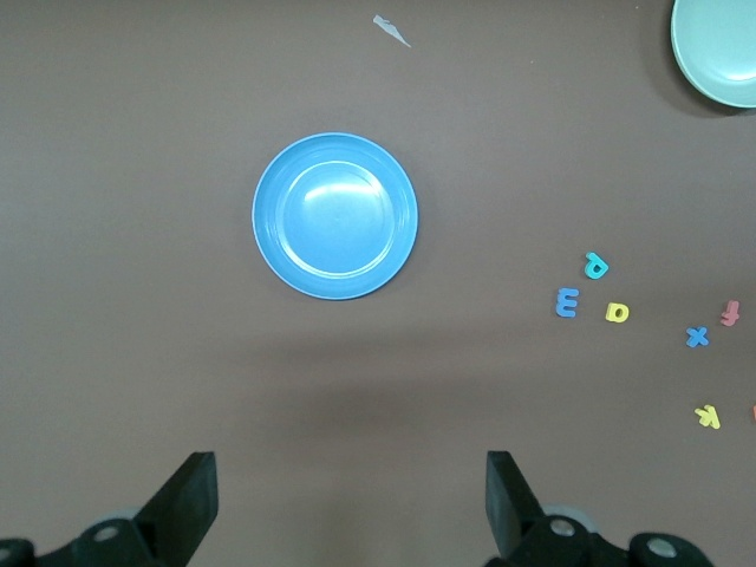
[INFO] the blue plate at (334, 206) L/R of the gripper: left
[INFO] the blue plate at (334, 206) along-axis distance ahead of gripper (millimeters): 409
